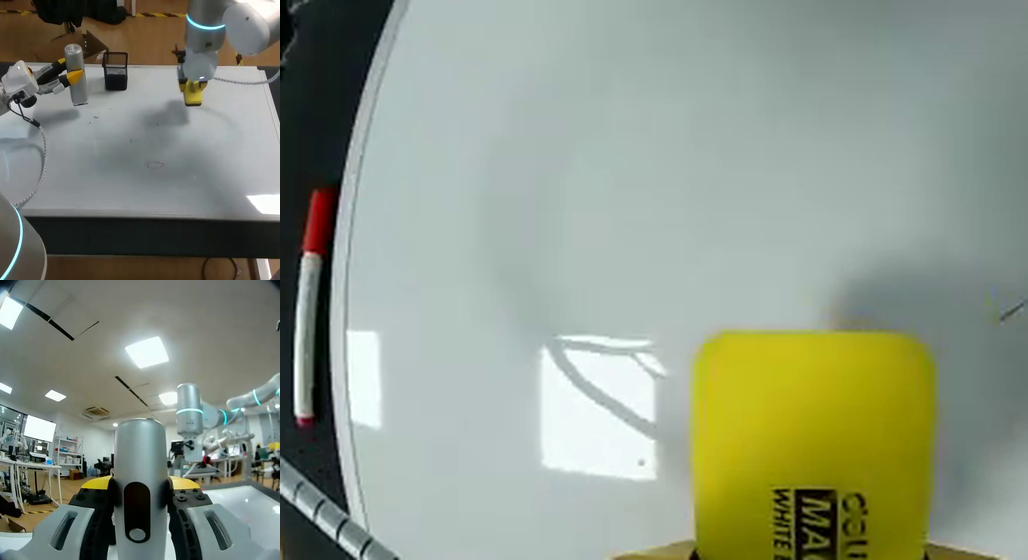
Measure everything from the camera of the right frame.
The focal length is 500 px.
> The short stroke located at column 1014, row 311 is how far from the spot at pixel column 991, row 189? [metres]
0.049 metres.
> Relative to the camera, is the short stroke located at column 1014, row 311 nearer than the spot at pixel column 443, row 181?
Yes.
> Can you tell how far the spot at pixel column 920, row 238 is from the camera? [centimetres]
16.2 centimetres.
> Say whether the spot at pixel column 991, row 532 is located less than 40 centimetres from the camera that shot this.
Yes.
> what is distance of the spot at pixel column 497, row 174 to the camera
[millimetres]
218 millimetres.
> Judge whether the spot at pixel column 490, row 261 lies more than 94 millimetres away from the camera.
Yes.
